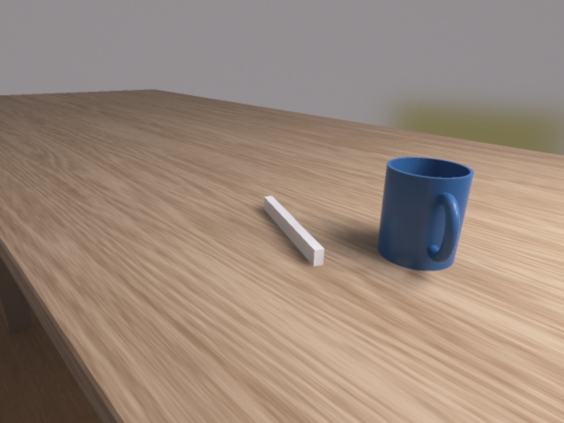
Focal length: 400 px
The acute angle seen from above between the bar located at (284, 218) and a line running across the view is 70°.
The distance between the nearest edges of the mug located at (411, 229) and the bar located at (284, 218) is 5.9 centimeters.
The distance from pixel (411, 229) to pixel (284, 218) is 12.9 centimeters.
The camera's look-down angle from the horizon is 22°.
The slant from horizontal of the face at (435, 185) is 90°.
